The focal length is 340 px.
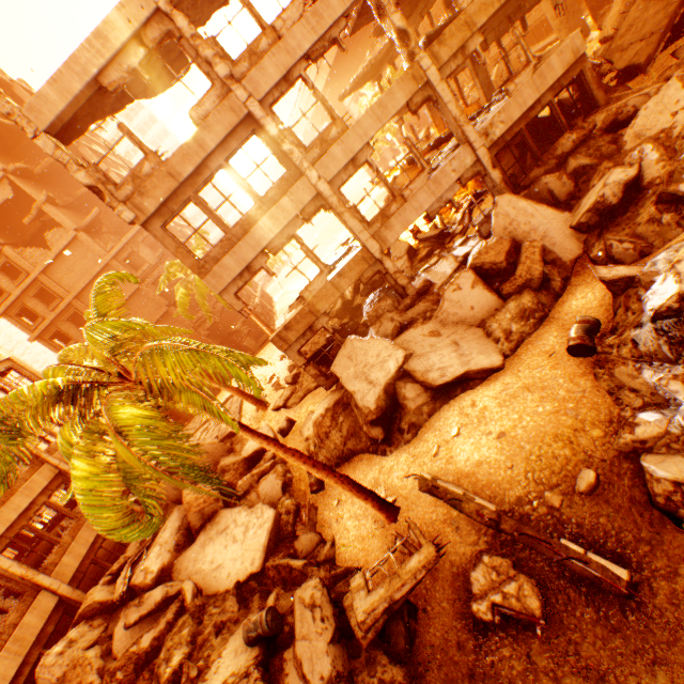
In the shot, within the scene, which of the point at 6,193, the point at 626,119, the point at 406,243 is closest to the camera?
the point at 626,119

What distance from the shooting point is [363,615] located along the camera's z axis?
617 cm

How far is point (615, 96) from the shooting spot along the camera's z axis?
1245 cm

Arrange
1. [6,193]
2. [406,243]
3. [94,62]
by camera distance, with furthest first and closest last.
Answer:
[6,193], [406,243], [94,62]

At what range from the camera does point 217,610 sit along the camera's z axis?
9.71 metres

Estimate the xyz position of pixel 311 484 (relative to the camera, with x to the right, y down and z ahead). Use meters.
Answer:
(-1.05, 4.93, 11.82)

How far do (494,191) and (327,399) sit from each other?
998 centimetres

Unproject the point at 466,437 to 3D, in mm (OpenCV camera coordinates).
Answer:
(3001, 2305, 8242)

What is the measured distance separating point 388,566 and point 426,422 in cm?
371

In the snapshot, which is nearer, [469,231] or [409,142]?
[409,142]

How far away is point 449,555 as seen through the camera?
22.5ft

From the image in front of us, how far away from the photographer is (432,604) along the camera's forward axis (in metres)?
6.71

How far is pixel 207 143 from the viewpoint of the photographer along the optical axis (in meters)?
10.3

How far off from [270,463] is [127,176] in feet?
36.3

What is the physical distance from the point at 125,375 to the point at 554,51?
55.8ft

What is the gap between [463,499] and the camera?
6387mm

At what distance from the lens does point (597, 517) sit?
564cm

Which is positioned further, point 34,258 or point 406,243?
point 34,258

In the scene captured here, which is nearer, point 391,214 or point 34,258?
point 391,214

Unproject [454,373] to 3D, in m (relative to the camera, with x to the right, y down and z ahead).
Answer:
(3.10, 0.87, 9.41)

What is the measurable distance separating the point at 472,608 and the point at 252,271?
34.5 feet

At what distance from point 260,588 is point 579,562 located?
8.66 metres

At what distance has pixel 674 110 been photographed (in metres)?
8.84
